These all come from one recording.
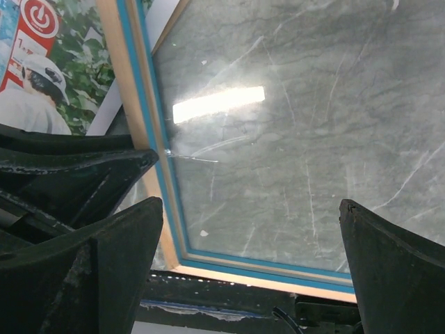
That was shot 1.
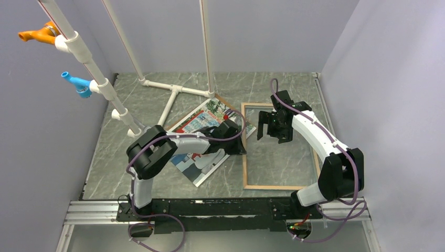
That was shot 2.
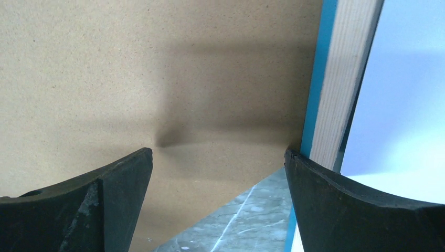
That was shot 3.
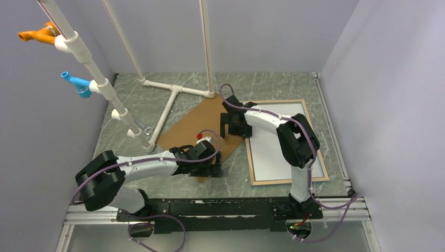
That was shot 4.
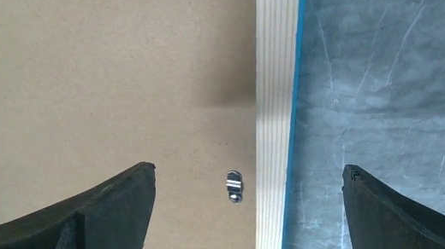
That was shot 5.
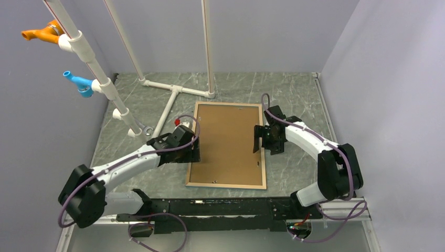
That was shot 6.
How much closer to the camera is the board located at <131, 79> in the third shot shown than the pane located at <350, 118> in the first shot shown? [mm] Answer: 83mm.
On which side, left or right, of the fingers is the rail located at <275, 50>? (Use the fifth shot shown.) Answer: Right.
